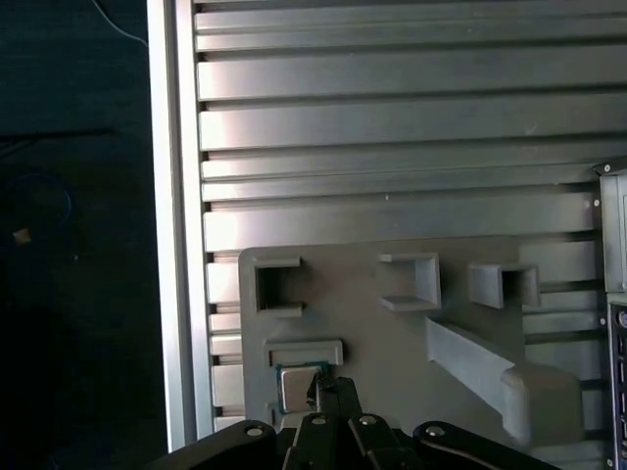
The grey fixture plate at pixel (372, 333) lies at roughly 11.6 inches from the camera.
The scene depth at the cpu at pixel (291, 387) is 10.9 inches.
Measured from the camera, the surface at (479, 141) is 12.2 inches away.
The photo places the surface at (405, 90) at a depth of 12.1 inches.
